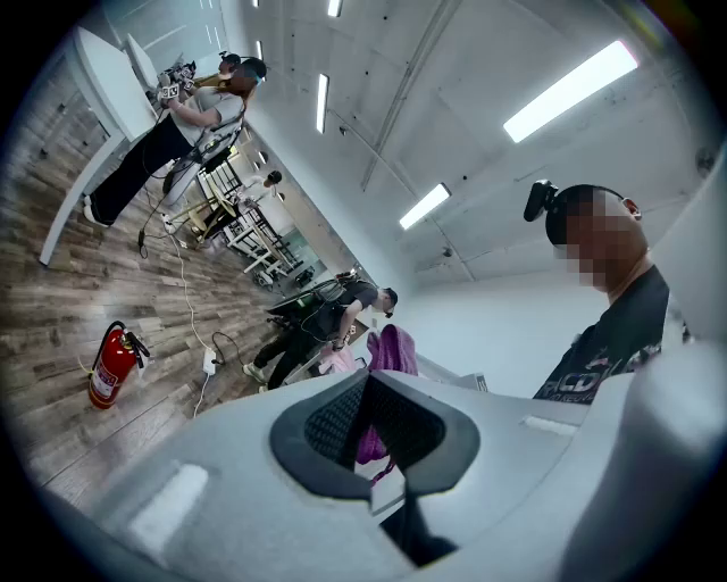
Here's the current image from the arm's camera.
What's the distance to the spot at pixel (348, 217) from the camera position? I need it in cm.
Somewhere near 384.0 centimeters.
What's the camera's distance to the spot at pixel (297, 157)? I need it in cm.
I'd say 362.6 centimeters.
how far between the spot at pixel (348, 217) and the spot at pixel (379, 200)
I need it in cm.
Approximately 84.4 centimeters.
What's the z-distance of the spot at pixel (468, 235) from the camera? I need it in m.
Estimated at 2.414 meters.
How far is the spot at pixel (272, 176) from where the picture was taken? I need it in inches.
I'd say 79.2 inches.
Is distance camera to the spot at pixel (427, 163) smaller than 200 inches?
Yes.
